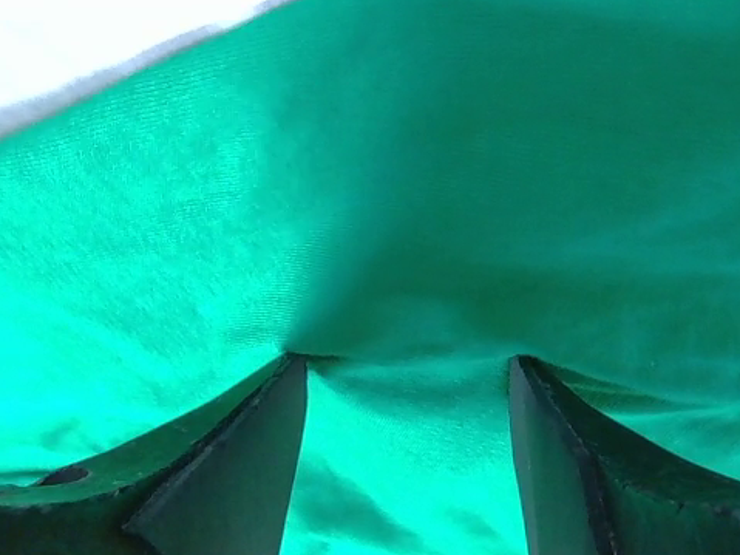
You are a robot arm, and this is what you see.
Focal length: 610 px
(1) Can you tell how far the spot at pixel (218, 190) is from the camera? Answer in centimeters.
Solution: 12.2
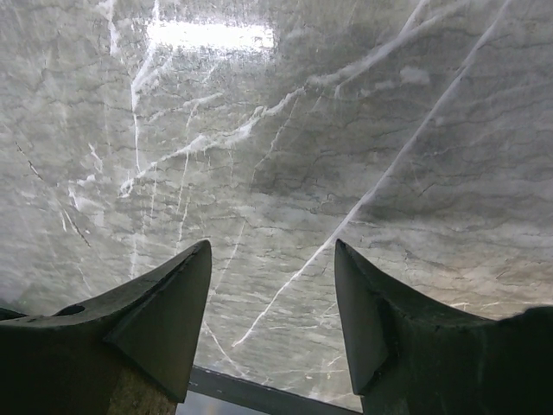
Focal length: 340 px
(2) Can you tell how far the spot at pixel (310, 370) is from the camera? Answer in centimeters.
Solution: 32.1
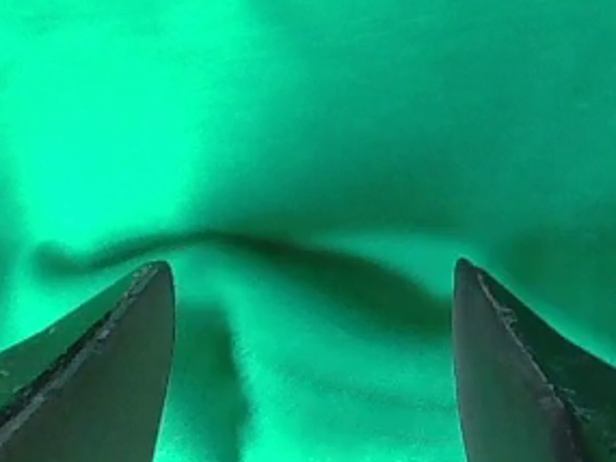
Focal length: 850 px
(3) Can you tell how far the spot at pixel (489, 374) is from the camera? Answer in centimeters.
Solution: 11.0
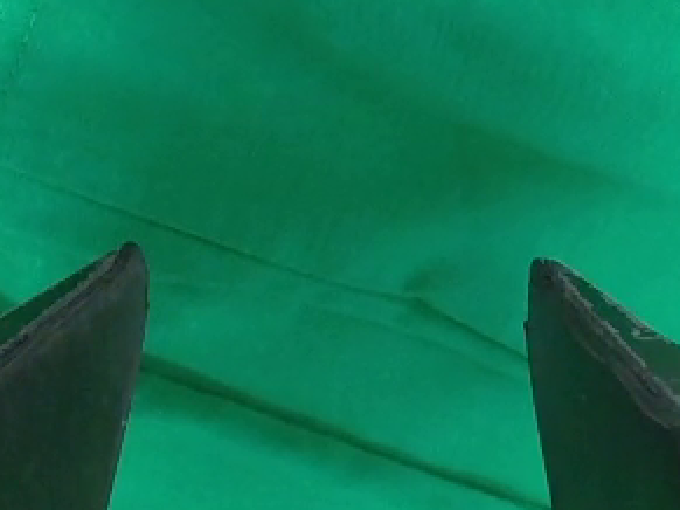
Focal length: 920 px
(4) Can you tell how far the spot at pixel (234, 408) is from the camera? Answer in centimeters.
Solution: 21.1
